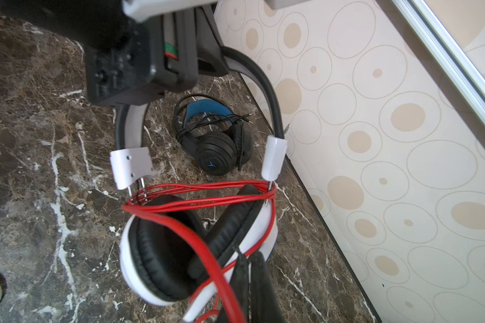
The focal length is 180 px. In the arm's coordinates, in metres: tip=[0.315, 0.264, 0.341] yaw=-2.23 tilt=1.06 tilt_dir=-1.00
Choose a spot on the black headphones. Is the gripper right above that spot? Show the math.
Black headphones: pixel (220, 149)
Where the gripper would land: (159, 264)
Error right in the picture ≈ 0.066 m
Error up in the picture ≈ 0.200 m
Picture right, in the arm's axes = (cos(yaw), sin(yaw)) = (cos(-2.23), sin(-2.23)) = (-0.612, -0.790)
Picture up, in the arm's axes = (-sin(yaw), cos(yaw)) = (0.790, -0.612)
Move = error right × picture right + error up × picture up = 0.066 × (-0.612, -0.790) + 0.200 × (0.790, -0.612) = (0.118, -0.175) m
Goal = tip + move = (0.315, 0.264) + (0.118, -0.175) = (0.433, 0.089) m
Length of the move = √(0.118² + (-0.175)²) = 0.211 m
Lined up (within 0.02 m)? 0.211 ≥ 0.02, so no
